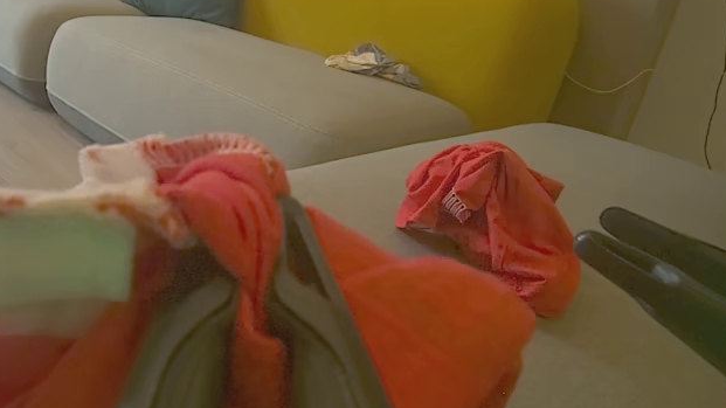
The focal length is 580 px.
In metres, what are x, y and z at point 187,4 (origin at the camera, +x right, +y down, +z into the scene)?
(-0.567, -0.648, 1.762)

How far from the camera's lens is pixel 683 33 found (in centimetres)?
162.4

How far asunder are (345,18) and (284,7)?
0.24 metres

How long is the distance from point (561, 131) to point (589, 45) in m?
0.41

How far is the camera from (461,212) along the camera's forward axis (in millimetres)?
550

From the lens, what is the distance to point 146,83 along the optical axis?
127.4 cm

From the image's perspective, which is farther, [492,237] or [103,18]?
[103,18]

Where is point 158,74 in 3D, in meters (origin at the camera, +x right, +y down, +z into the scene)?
(-0.467, -0.294, 1.245)

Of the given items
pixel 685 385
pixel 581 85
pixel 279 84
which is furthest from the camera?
pixel 581 85

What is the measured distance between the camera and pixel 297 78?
1211 millimetres

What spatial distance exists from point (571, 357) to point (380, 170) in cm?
36.9

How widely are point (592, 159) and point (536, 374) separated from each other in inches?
27.12

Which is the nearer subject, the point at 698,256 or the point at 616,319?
the point at 698,256

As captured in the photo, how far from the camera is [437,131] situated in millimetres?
1264

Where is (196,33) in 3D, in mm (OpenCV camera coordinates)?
(-456, -469, 1507)

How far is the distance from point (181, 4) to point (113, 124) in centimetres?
60.7

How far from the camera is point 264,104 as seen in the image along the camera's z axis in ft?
3.57

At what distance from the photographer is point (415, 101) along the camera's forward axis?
127.4 centimetres

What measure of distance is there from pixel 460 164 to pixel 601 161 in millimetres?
599

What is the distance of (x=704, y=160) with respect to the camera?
1.65 m

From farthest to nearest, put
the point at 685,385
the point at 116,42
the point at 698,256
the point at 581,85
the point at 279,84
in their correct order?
1. the point at 581,85
2. the point at 116,42
3. the point at 279,84
4. the point at 685,385
5. the point at 698,256

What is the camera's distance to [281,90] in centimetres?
112.5

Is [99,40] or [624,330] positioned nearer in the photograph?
[624,330]
